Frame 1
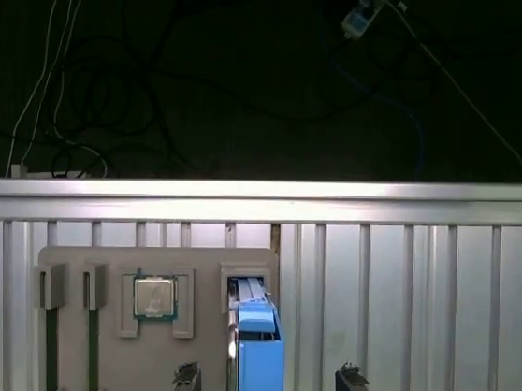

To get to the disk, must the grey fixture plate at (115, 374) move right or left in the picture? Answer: right
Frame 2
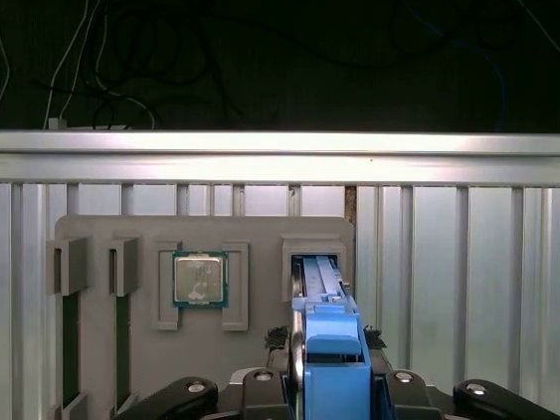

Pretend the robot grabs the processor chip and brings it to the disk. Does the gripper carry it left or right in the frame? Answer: right
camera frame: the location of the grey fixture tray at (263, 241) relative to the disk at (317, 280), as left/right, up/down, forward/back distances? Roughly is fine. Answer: left: 33 mm, up: 7 mm, forward: 83 mm
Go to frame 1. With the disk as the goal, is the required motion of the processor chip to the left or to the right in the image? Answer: right
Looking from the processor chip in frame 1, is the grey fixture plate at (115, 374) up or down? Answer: down
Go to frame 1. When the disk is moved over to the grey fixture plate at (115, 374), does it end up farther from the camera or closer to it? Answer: farther
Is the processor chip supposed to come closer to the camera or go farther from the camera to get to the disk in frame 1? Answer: closer
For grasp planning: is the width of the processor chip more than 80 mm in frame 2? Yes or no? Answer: no
